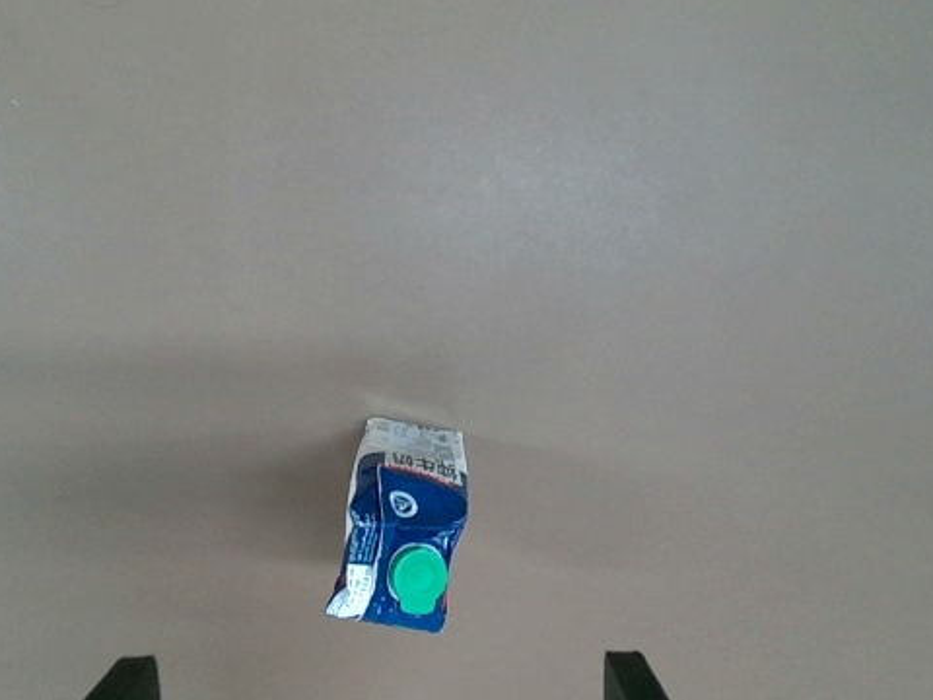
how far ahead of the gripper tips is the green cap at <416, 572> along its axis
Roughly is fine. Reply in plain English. The approach depth from the fingertips to the green cap at <416, 572> is about 24 cm.
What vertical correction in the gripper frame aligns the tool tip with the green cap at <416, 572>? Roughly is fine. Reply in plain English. The gripper's vertical error to the green cap at <416, 572>, expressed in its own frame, is 7 cm down.
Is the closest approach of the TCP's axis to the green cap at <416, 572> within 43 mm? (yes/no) No
